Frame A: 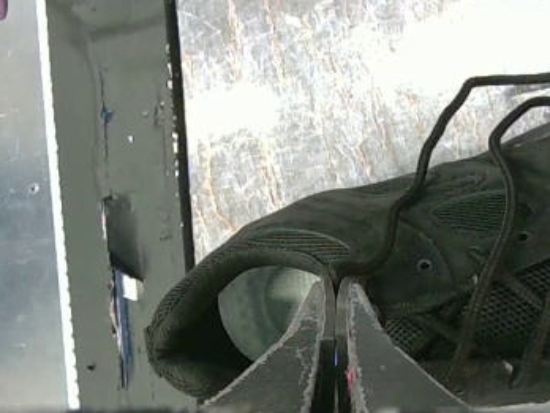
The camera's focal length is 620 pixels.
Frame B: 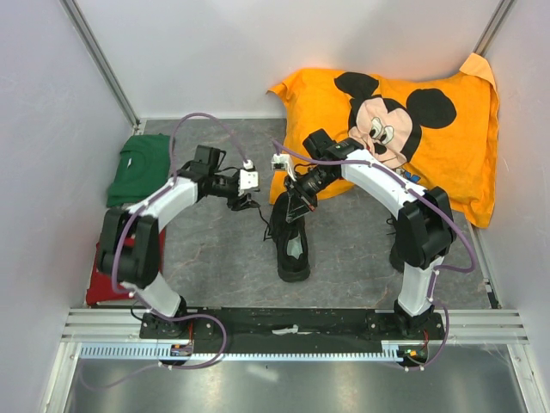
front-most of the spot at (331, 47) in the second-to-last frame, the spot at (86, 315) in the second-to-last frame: the spot at (331, 47) in the second-to-last frame
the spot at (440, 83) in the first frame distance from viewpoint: 11.0 inches
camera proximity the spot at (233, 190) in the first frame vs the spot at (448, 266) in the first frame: the spot at (448, 266) in the first frame
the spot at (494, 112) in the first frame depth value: 10.4 inches
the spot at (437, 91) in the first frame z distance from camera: 11.1 inches
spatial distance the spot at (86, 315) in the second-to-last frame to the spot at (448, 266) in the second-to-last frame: 12.8 inches
